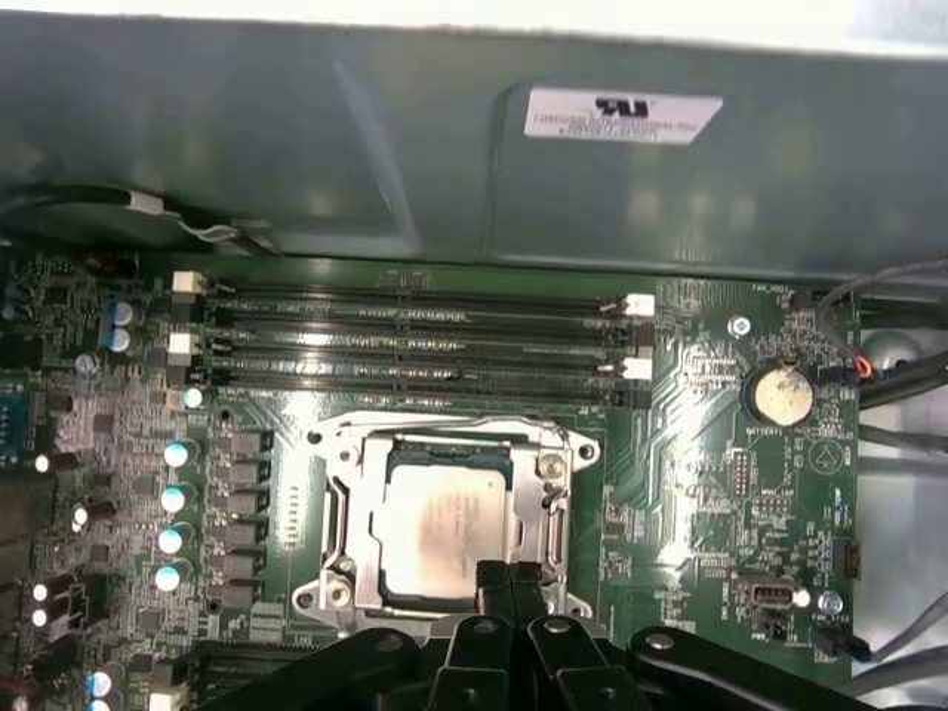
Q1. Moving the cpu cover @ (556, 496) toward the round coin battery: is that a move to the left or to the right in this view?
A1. right

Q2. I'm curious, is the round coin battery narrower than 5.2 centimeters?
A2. yes

